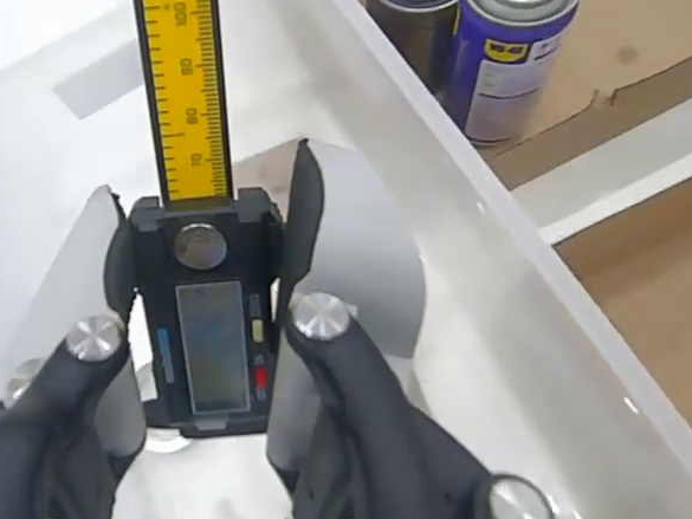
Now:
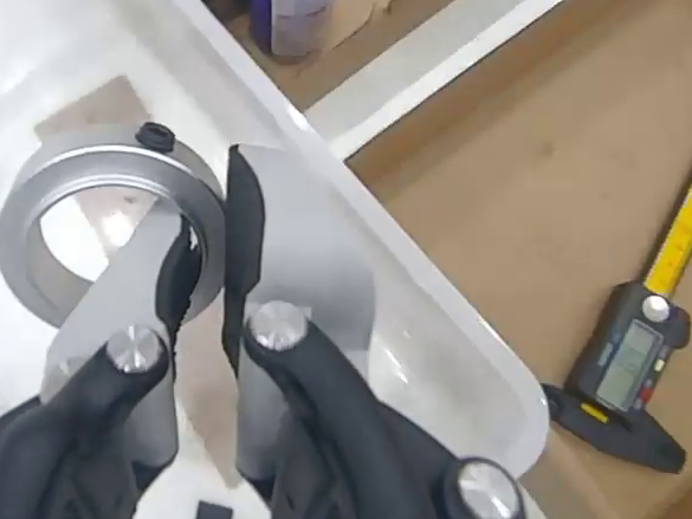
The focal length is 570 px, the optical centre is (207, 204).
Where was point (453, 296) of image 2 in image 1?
[681, 424]
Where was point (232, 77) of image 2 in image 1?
[434, 143]
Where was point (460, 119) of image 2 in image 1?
[682, 233]
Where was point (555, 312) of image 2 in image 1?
out of view
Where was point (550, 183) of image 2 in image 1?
out of view
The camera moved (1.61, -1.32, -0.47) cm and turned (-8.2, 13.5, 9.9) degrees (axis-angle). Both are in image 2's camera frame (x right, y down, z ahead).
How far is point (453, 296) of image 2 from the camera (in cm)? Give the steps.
Same point in image 1: (681, 424)
Lens distortion: too large to triangulate
Estimated depth ≈ 18.5 cm
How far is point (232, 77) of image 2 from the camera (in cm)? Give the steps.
Same point in image 1: (434, 143)
Lens distortion: small
Without the rotation = (434, 143) rotated by (8.2, -13.5, -9.9) degrees = (274, 39)
Shift in x = 274 − 232 = 42 px
Pixels from centre = 274 − 207 = 67 px
Depth = (focal length × move right − pixels from centre × move ahead) / shift = (570 × 1.61 − 67 × (-0.47)) / 42 = (917.7 − (-31.49)) / 42 = 949.19 / 42 = 22.6 cm
